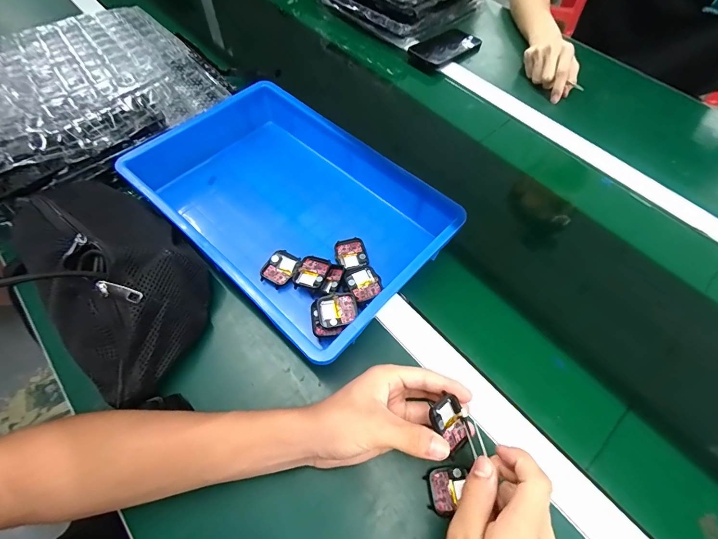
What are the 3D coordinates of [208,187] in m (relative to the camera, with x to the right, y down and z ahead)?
(-0.208, -0.114, 0.481)

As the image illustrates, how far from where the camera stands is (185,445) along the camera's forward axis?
281 mm

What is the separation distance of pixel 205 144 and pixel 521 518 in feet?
1.760

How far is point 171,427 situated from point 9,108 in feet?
1.319

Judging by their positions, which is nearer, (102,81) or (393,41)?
(102,81)

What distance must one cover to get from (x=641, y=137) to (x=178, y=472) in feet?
2.883

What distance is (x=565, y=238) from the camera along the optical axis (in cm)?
106.4

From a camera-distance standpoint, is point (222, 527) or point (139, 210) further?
point (139, 210)

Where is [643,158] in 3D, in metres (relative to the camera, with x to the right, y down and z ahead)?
(0.536, -0.209, 0.655)

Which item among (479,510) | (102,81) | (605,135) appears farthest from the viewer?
(605,135)

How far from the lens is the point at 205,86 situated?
0.515 meters

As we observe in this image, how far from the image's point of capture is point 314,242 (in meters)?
0.443

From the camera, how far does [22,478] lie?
258 millimetres

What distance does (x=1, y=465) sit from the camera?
25.5 centimetres

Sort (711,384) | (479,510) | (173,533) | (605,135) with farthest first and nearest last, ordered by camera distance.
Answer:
1. (711,384)
2. (605,135)
3. (173,533)
4. (479,510)

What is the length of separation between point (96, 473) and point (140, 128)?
1.277ft

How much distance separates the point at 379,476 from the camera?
0.329 m

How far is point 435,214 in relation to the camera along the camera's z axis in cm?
43.3

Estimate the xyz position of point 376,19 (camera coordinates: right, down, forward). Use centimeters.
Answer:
(3.4, -50.2, 69.7)

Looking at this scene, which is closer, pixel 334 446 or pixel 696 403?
pixel 334 446

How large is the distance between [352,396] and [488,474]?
0.121 meters

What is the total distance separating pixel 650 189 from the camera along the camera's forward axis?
627mm

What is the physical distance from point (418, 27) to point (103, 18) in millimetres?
534
